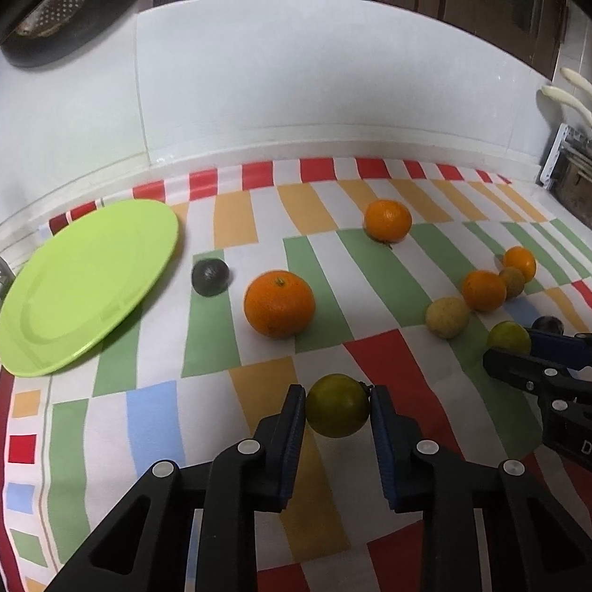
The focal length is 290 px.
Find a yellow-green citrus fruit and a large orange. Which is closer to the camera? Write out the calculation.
Yellow-green citrus fruit: pixel (338, 404), depth ≈ 11.3 cm
Large orange: pixel (279, 303), depth ≈ 15.5 cm
Comparison: 11.3 < 15.5
Closer to the camera: yellow-green citrus fruit
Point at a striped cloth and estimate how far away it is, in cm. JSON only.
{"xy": [209, 329], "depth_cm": 17.2}
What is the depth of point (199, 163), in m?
0.274
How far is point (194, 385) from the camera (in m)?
0.147
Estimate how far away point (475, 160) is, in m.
0.402
